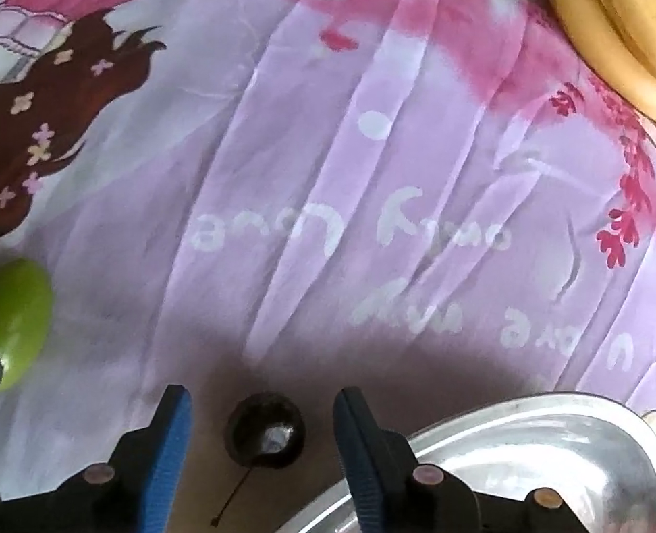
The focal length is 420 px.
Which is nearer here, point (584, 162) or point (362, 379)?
point (362, 379)

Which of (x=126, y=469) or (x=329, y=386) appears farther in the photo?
(x=329, y=386)

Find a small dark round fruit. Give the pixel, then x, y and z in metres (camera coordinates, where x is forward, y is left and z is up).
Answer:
(264, 428), at (0.127, 0.019, -0.053)

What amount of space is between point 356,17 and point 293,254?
0.400 feet

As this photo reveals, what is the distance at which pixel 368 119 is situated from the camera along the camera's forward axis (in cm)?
16.7

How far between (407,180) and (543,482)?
0.486 feet

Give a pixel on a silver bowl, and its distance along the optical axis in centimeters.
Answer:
(553, 418), 13.2 centimeters

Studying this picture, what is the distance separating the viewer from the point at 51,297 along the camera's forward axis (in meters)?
0.134

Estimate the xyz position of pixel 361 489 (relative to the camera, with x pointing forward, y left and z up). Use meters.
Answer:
(0.085, -0.009, -0.050)

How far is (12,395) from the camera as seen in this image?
0.422 ft

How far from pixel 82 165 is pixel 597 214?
24.4 centimetres

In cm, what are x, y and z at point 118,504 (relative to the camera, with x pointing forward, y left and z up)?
(6.2, 3.8, -4.6)

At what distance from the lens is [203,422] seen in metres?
0.139

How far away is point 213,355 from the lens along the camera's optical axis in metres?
0.143

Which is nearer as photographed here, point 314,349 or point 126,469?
point 126,469

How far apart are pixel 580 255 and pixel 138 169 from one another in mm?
202

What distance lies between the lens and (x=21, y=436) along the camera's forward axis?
12.6 cm

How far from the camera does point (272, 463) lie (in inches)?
5.08

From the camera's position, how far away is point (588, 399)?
12.8 centimetres
